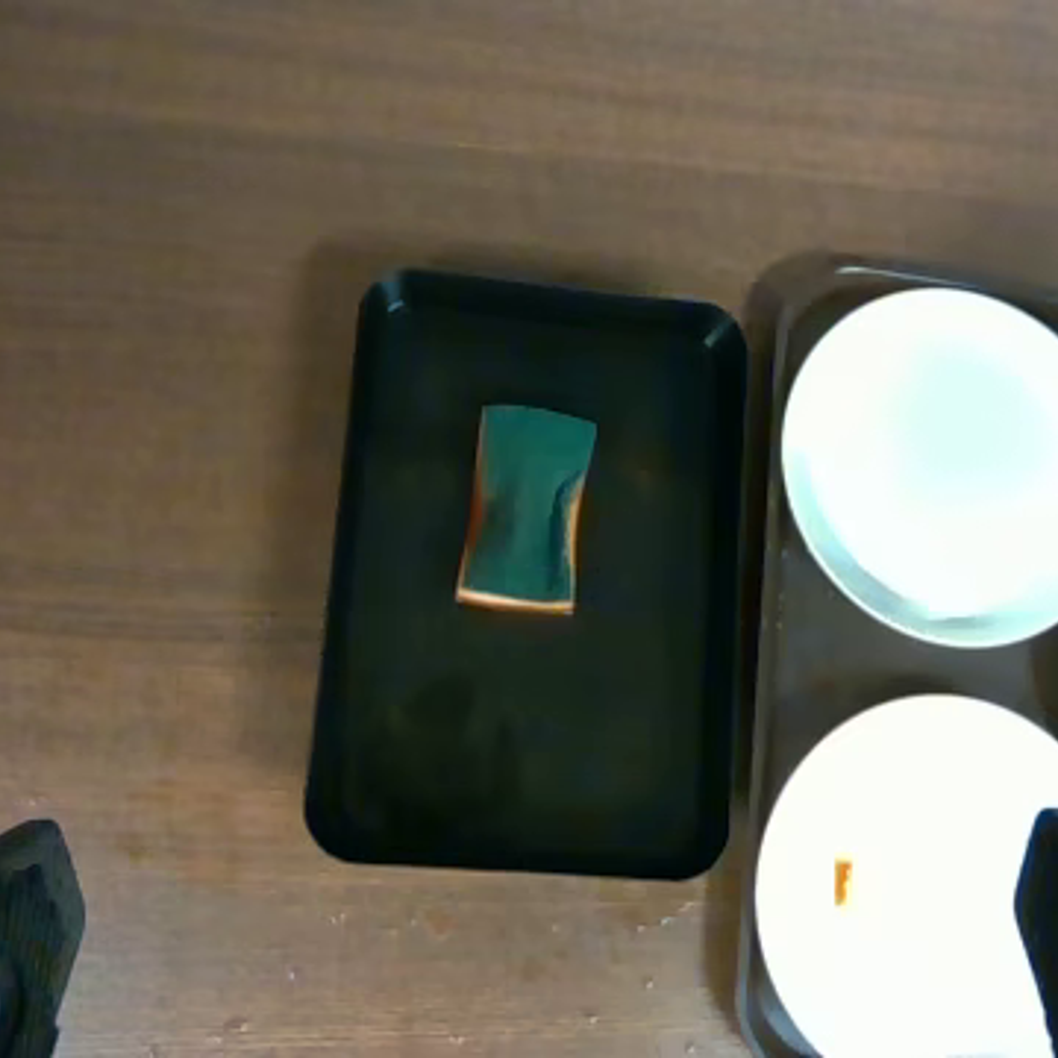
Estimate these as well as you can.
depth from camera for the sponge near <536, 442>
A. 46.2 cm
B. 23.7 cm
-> A. 46.2 cm
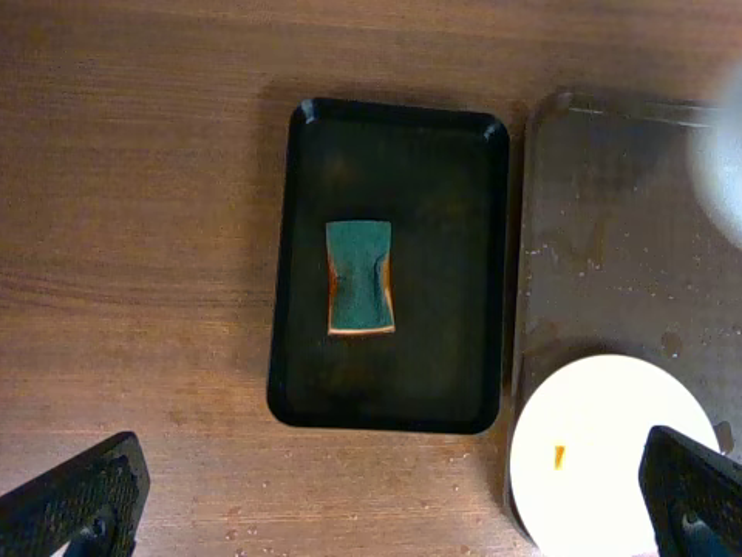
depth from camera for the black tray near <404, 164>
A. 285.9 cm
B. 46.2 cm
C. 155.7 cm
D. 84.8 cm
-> B. 46.2 cm
